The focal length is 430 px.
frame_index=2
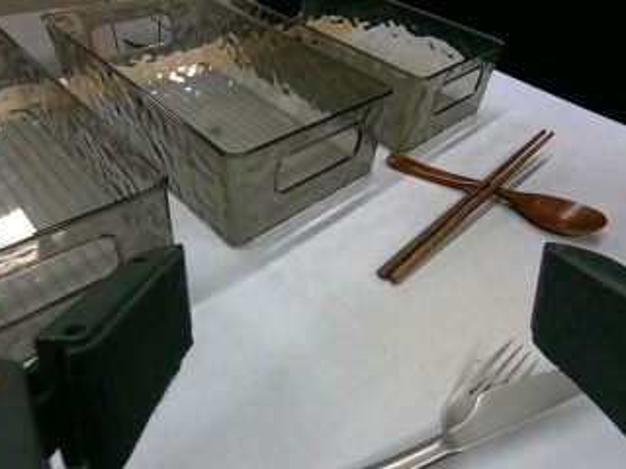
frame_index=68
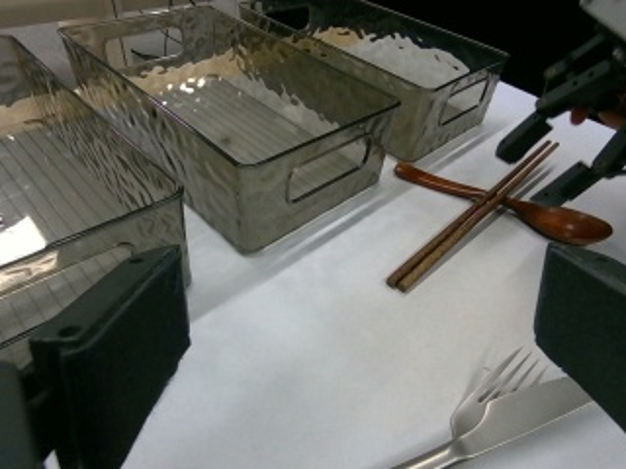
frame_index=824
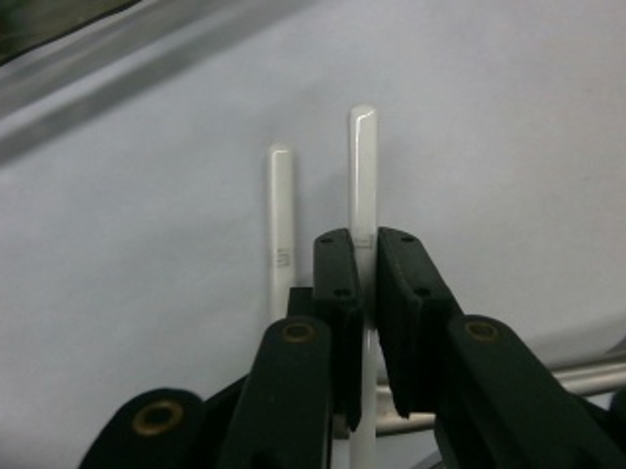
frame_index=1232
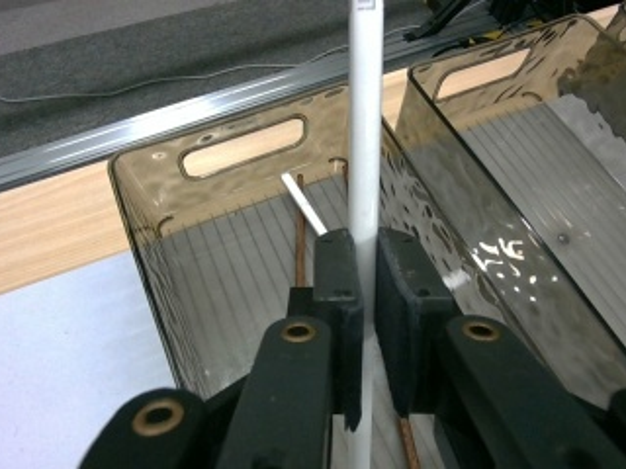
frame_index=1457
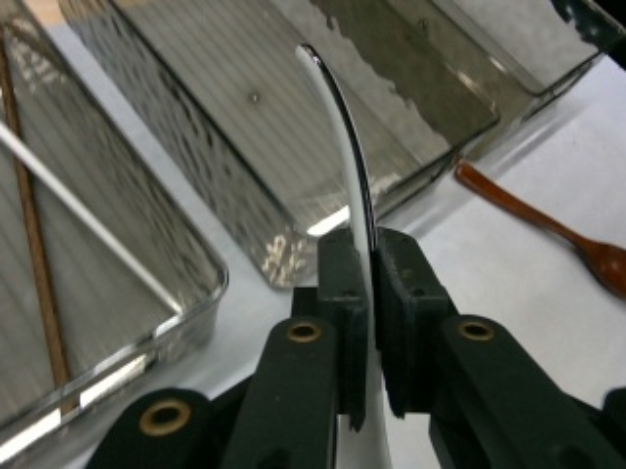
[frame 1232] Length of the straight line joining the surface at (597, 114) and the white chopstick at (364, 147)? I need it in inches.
13
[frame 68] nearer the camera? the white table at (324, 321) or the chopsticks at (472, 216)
white table
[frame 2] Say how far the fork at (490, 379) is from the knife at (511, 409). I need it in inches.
1
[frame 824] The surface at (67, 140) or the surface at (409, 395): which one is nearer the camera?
surface at (409, 395)
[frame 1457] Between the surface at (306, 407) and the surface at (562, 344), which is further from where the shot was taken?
surface at (562, 344)
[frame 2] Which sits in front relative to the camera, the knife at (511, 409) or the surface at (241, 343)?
knife at (511, 409)
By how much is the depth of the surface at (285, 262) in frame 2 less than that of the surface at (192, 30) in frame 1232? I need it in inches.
42
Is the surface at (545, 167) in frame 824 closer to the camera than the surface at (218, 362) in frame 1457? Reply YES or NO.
YES
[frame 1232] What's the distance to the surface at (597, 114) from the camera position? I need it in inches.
13
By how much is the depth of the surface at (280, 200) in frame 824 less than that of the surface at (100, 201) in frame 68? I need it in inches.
8
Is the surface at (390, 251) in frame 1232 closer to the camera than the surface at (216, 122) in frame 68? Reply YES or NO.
YES
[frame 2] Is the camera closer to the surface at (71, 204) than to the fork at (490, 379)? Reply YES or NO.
NO
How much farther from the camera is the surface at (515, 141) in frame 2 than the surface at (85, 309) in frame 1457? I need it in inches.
9
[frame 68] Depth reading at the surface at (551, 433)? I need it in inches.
9
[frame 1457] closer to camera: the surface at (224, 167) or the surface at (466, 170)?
surface at (224, 167)
